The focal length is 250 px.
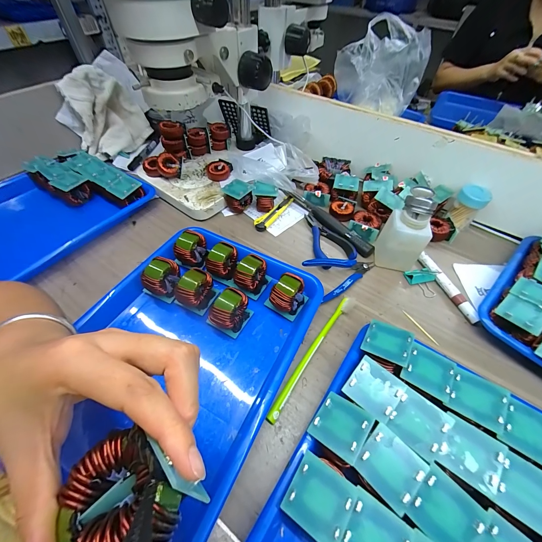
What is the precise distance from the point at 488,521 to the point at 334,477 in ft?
0.38

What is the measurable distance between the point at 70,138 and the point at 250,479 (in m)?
0.75

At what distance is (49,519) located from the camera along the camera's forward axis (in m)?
0.10

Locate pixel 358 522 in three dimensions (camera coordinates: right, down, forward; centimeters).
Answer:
(6.6, 18.9, 19.1)

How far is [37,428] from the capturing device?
11.4cm

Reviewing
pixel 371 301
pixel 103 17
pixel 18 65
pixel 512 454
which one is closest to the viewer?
pixel 512 454

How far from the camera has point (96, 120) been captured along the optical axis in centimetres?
55.4

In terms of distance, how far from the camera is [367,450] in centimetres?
21.9

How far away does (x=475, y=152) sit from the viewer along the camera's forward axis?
0.42m

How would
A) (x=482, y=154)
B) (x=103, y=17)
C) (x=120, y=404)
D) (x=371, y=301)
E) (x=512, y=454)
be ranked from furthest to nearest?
(x=103, y=17) → (x=482, y=154) → (x=371, y=301) → (x=512, y=454) → (x=120, y=404)

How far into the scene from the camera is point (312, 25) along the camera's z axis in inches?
24.56

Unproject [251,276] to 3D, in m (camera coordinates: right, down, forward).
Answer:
(-0.026, 0.007, 0.336)

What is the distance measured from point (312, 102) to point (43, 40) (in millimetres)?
1087

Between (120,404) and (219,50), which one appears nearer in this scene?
(120,404)

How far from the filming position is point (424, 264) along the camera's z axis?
1.354 ft

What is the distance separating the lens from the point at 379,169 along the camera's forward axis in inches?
19.59

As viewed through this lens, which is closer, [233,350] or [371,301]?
[233,350]

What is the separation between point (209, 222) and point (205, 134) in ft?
0.69

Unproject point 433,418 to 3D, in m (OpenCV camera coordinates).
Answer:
(0.150, 0.136, 0.234)

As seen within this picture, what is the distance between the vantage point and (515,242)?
448 mm

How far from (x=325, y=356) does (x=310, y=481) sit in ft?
0.45

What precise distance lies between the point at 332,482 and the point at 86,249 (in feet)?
1.50
